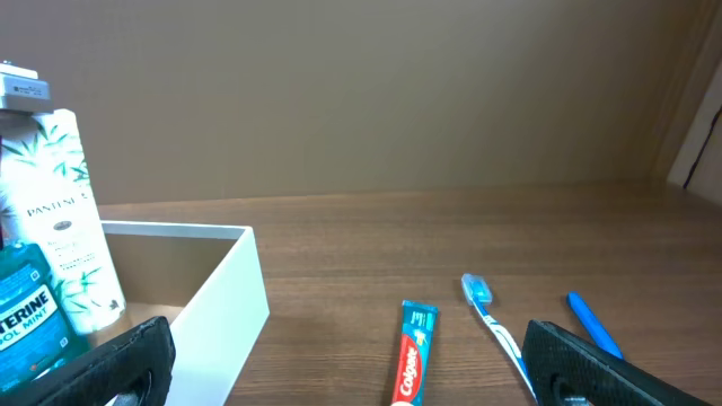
How far ahead of the fingertips, along the approach axis, is the toothbrush @ x=477, y=292? I need it in cm. Roughly is fine.
23 cm
The gripper needs to line up with the toothbrush @ x=477, y=292; what side-to-side move does that take? I need it in cm. Roughly is fine.
right by 12 cm
What is the depth gap between the gripper fingertips and the toothpaste tube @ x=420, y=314, along the approach direction only? I need it in cm. Roughly is fine.
20 cm
From the wrist camera, does the teal mouthwash bottle show up left or right of the gripper?
left
